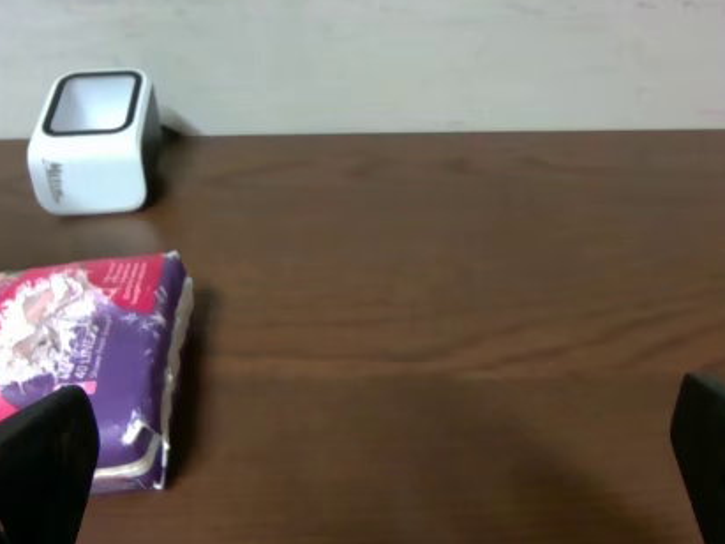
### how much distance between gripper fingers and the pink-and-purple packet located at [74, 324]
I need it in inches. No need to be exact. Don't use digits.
Nine inches

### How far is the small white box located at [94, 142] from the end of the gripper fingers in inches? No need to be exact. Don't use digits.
Seventeen inches

